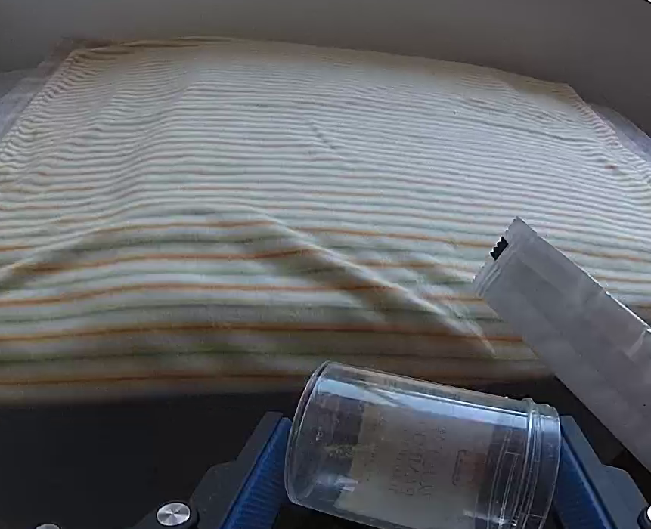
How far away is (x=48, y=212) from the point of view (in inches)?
8.77

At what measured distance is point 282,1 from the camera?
472 millimetres

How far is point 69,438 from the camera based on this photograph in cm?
18.6

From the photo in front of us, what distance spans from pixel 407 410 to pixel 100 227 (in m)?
0.174

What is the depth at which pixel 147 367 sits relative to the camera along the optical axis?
0.549 feet

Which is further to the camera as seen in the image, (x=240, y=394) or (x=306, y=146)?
(x=306, y=146)

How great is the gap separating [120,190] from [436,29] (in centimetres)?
43.5

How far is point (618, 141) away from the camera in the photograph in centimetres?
40.0

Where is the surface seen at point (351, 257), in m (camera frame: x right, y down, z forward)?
(0.011, -0.003, 0.202)

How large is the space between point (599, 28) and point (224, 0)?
0.488 metres

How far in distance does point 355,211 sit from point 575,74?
51.9 cm

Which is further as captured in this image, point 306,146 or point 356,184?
point 306,146

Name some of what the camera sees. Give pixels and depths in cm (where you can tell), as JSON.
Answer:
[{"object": "striped blanket", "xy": [292, 190], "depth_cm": 24.0}, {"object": "clear plastic jar", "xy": [425, 469]}]

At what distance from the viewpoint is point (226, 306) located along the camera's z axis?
17.9cm

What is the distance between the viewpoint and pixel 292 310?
0.181 metres

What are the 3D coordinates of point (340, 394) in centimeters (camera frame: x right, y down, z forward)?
(0.3, 3.0, 10.5)

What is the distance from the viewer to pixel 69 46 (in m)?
0.458
